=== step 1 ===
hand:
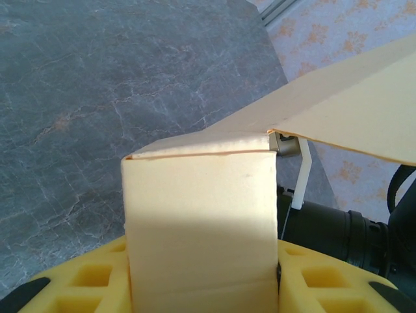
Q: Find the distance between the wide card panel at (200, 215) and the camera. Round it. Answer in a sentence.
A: It's roughly 7 centimetres from the lens.
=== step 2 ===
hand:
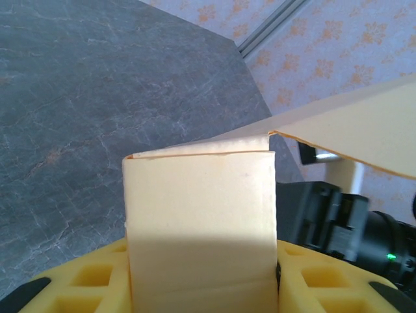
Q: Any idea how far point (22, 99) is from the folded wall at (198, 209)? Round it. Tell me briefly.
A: Around 30 centimetres, point to point.
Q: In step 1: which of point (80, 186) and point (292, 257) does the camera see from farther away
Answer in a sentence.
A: I'd go with point (80, 186).
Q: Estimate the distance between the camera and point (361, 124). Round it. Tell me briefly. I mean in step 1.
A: Roughly 7 centimetres.
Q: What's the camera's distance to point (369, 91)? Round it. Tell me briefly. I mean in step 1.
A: Roughly 7 centimetres.
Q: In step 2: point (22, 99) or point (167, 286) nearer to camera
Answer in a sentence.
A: Point (167, 286) is nearer the lens.
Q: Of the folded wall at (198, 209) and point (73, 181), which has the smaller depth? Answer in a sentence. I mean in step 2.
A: The closer one is the folded wall at (198, 209).
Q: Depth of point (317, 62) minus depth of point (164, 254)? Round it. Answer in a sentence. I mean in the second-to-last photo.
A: It's 60 centimetres deeper.
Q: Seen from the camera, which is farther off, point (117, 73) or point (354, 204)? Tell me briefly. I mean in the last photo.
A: point (117, 73)
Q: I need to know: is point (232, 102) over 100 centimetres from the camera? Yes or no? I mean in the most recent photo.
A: No
